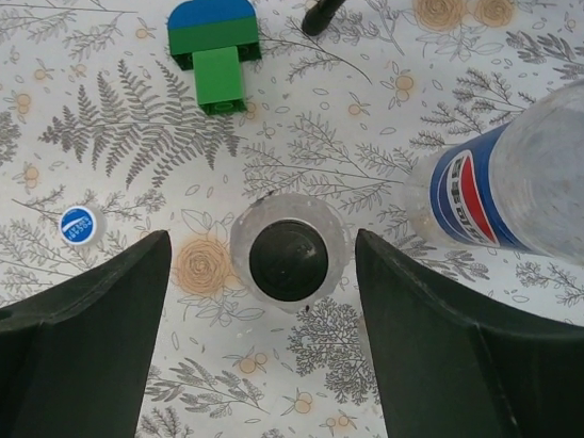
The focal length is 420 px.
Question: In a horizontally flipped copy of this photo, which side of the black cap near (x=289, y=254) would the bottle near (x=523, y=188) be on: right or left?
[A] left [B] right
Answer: [A]

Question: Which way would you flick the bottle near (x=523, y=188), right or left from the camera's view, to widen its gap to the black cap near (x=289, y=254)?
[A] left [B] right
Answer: [B]

